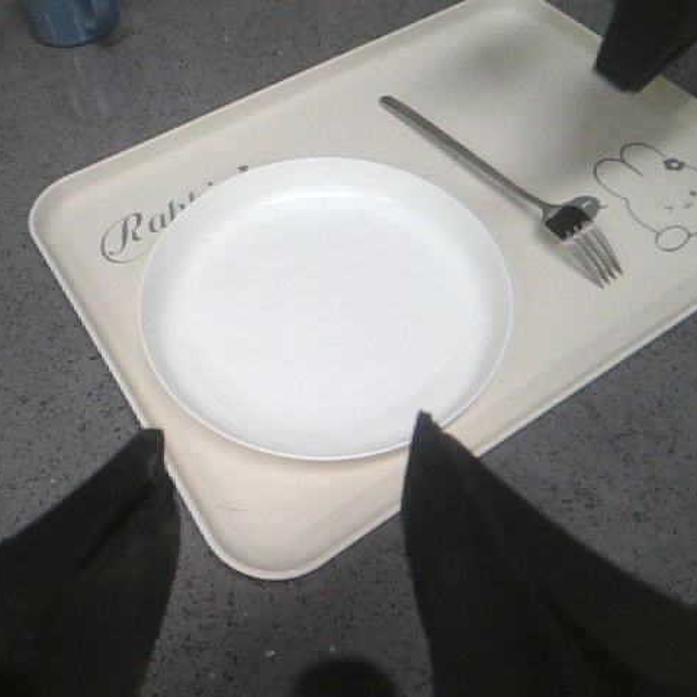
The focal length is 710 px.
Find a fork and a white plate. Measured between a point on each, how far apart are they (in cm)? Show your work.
Fork: pixel (567, 221), depth ~ 37.7 cm
White plate: pixel (325, 298), depth ~ 36.9 cm
Gap in the image plane ~ 13.3 cm
Depth gap = 37.7 - 36.9 = 0.8 cm
Total distance = sqrt(gap in the image plane**2 + depth gap**2) = sqrt(13.3**2 + 0.8**2) = 13.3 cm
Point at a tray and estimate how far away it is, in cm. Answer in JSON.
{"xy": [495, 68], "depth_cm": 47.4}
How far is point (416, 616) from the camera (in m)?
0.284
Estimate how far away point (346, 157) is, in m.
0.432
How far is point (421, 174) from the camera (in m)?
0.420
